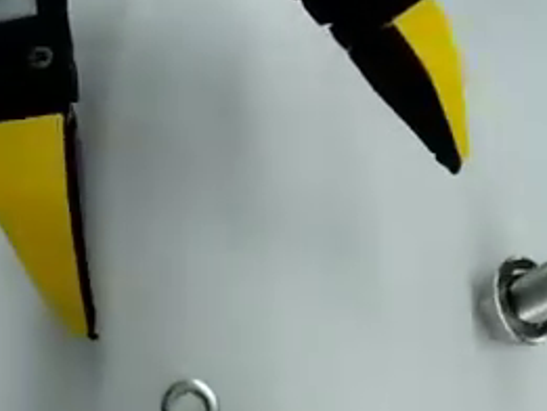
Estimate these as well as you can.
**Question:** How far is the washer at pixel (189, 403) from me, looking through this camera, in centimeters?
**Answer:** 13.4 cm

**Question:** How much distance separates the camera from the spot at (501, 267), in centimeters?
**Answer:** 15.8 cm

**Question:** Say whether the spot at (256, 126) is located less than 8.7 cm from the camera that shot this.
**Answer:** No

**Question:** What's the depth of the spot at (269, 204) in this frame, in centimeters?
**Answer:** 17.3 cm

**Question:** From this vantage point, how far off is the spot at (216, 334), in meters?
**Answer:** 0.146 m

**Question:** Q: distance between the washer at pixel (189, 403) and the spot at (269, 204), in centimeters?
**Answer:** 8.0 cm

